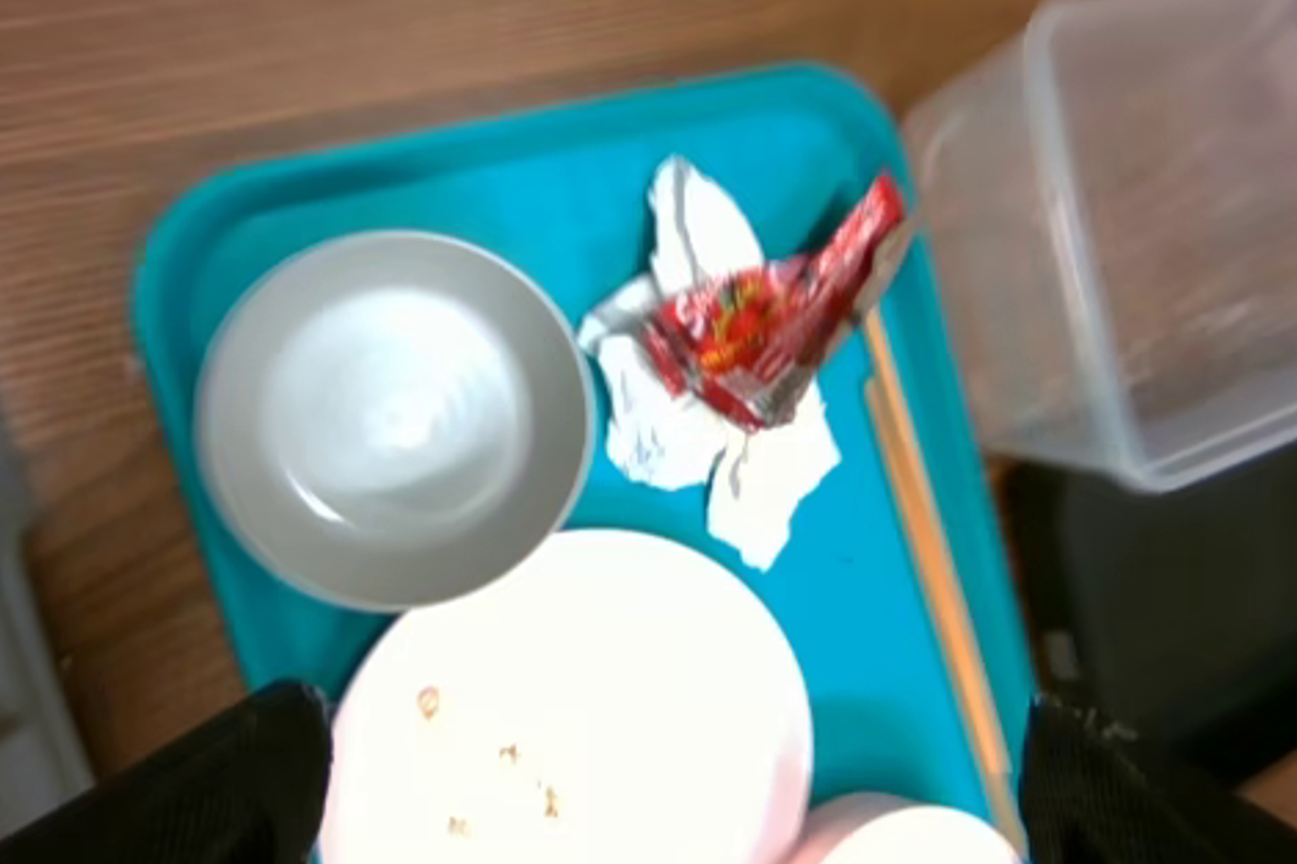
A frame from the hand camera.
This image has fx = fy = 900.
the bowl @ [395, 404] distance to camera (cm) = 30.9
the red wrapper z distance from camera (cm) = 33.7
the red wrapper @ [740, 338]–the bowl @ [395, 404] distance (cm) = 12.6
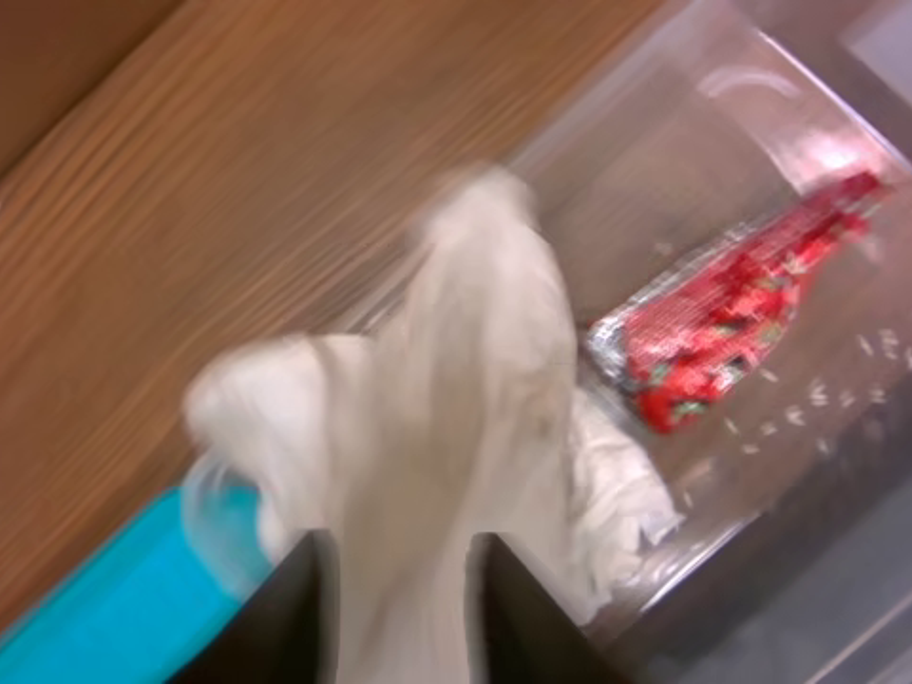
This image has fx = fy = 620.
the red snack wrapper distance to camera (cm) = 25.3
